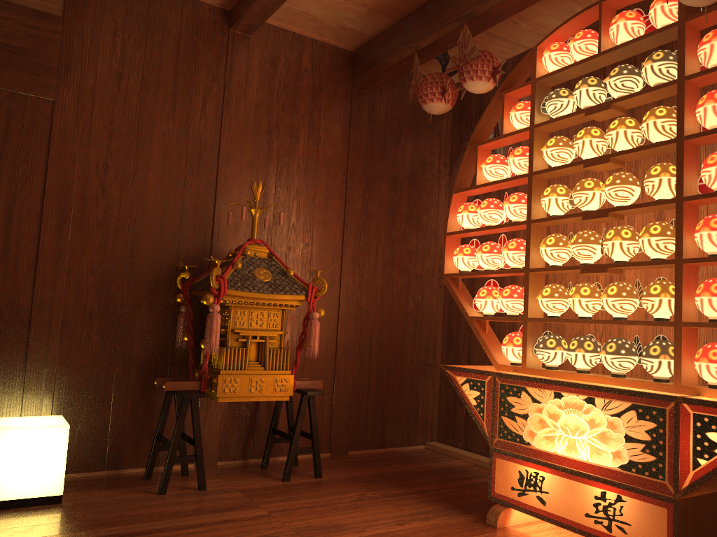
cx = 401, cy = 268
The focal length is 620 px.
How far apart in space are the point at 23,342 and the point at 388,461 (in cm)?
200

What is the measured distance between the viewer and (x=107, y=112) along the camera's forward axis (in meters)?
3.11

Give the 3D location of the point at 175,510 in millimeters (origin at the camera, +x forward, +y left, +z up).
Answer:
(2533, 927, -990)

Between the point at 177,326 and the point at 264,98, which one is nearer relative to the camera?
the point at 177,326

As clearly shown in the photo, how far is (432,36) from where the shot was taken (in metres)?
3.24

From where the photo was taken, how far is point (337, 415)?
12.3 ft

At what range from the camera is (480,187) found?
3.10 meters

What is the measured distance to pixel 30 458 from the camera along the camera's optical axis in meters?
2.48

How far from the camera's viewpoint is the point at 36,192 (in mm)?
2921

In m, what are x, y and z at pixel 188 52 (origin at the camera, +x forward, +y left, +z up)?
(3.35, 1.15, 1.17)

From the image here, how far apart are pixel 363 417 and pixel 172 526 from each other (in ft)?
5.40

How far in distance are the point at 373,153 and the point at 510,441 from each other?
2.13m

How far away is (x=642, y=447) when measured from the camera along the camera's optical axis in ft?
6.83

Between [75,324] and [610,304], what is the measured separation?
245 centimetres

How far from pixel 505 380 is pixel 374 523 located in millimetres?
796

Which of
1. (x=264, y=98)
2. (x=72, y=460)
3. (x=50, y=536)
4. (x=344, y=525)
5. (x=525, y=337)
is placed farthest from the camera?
(x=264, y=98)

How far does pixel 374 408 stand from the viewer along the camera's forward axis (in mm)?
3913

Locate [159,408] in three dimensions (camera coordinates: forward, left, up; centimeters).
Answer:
(318, 125, -72)

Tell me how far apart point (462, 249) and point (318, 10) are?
62.4 inches

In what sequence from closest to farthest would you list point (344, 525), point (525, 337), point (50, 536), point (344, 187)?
1. point (50, 536)
2. point (344, 525)
3. point (525, 337)
4. point (344, 187)

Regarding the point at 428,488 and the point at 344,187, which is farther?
the point at 344,187

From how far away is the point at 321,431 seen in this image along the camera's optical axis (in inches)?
145
